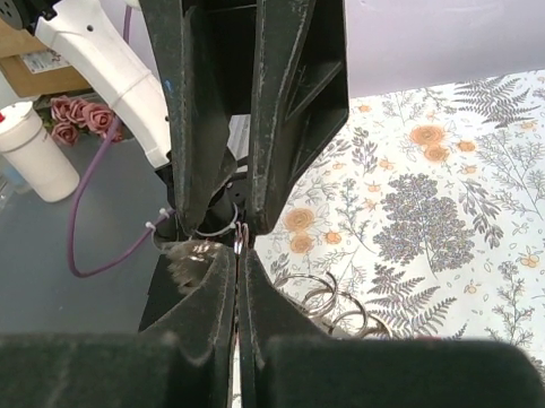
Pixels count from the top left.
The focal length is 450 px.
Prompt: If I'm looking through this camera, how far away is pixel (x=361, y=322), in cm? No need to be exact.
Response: 46

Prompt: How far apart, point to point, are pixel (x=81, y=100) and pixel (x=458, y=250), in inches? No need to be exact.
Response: 27

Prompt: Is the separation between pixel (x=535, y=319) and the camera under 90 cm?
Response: yep

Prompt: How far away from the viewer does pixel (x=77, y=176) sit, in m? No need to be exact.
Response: 0.78

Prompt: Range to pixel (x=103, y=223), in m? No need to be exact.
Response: 0.68

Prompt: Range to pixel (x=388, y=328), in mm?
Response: 451

